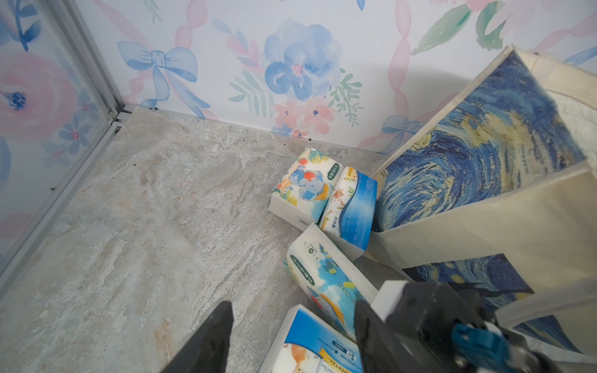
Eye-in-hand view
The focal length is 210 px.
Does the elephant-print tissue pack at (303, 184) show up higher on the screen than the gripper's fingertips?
Yes.
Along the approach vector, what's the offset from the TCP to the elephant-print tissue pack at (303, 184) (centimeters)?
About 26.9 cm along the axis.
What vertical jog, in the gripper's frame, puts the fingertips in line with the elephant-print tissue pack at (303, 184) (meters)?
It's 0.070 m down in the gripper's frame.
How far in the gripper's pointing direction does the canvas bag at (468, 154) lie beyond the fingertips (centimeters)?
The canvas bag at (468, 154): 16.8 cm.
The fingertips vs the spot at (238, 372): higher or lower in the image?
In the image, the fingertips appear higher than the spot at (238, 372).
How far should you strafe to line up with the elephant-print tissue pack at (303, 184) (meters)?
Should be 0.016 m right.
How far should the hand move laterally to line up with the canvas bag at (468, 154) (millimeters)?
Probably 200 mm right.
